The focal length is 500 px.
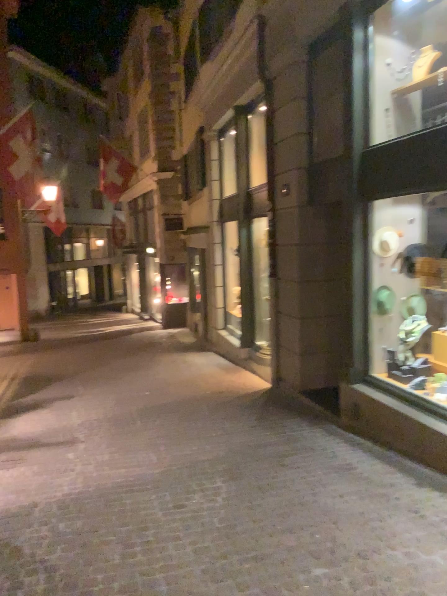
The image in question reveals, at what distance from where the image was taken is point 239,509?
345cm

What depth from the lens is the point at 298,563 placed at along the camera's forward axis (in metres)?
2.79

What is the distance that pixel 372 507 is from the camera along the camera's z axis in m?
3.36

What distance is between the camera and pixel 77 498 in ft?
12.4

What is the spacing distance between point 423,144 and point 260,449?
3.04 m

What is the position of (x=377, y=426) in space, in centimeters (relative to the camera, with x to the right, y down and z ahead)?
(146, 127, 469)

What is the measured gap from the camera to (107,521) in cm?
338

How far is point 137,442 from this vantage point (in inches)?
194

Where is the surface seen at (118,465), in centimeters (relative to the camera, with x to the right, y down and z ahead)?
(-91, 153, 437)

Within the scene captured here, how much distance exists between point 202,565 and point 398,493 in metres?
1.54

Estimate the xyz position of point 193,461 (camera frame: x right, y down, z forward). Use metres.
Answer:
(-0.26, 1.51, 4.41)

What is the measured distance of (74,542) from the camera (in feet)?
10.2

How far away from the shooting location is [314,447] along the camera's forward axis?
460 cm

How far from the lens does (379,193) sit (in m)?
4.68
